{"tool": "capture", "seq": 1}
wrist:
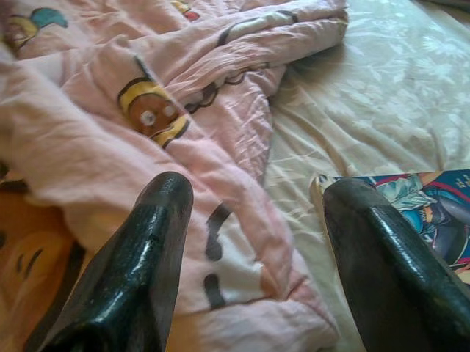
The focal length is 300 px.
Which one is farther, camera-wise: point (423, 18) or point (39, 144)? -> point (423, 18)
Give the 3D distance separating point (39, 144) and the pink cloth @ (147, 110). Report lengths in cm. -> roughly 8.8 centimeters
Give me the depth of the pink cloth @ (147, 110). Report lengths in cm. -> roughly 25.8 centimeters
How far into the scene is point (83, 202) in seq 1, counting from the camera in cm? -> roughly 17.6 centimeters
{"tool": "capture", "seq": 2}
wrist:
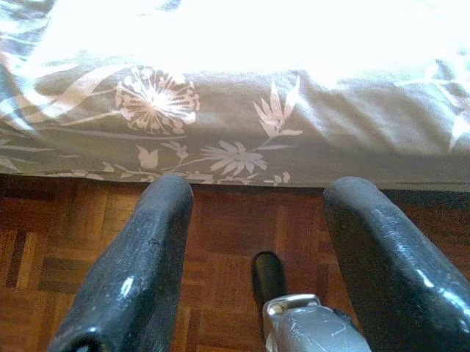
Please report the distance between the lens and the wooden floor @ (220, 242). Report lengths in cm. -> roughly 69.5 centimeters
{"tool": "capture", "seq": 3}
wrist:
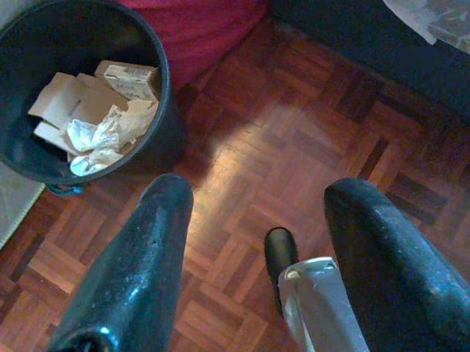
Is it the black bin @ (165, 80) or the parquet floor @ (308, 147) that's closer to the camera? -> the black bin
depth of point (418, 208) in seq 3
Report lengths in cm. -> roughly 63.7 centimeters
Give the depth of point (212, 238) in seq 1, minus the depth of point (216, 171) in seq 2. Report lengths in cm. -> -23.1 centimeters
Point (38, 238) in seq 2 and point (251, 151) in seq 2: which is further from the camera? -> point (38, 238) in seq 2
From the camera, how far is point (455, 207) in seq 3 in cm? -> roughly 63.2 centimeters
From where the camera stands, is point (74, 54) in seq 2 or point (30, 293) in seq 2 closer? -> point (74, 54) in seq 2
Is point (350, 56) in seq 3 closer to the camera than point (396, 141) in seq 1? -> no
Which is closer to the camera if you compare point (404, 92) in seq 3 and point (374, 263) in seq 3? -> point (374, 263) in seq 3
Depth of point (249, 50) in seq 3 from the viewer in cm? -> roughly 71.1 centimeters
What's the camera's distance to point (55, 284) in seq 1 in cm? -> roughly 18.1 centimeters
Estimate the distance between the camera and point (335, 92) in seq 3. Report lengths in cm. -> roughly 68.1 centimeters
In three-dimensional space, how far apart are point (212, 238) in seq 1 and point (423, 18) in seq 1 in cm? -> roughly 81.2 centimeters
